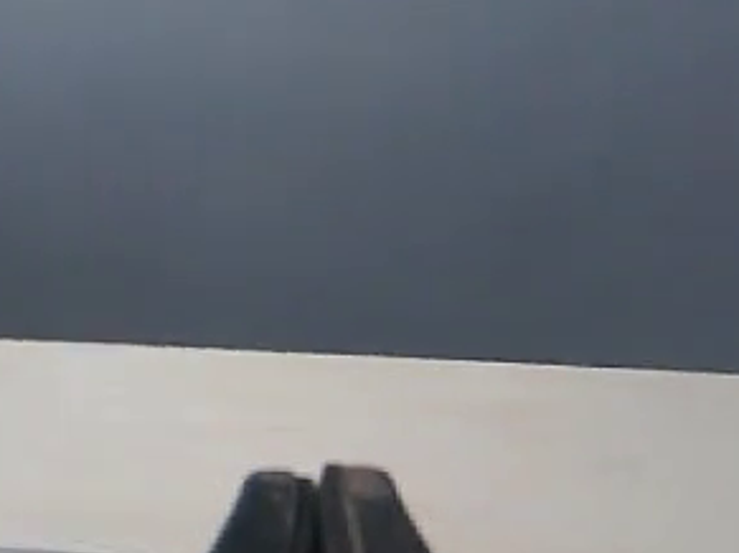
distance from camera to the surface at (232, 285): 114.0 cm.
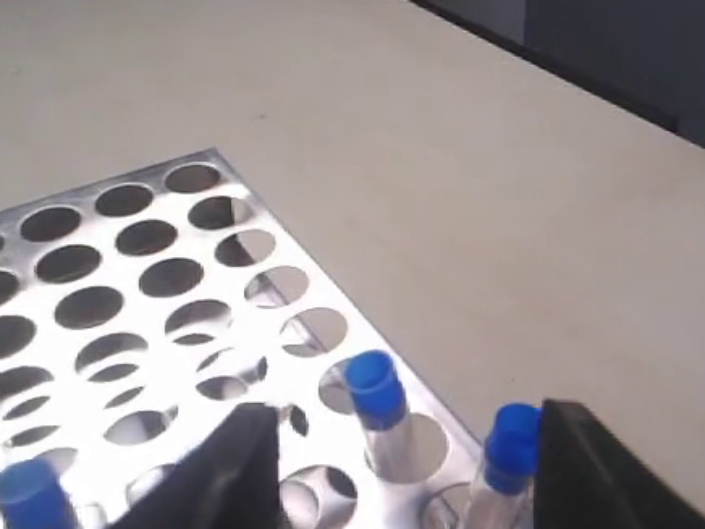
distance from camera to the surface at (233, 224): 28.8 cm.
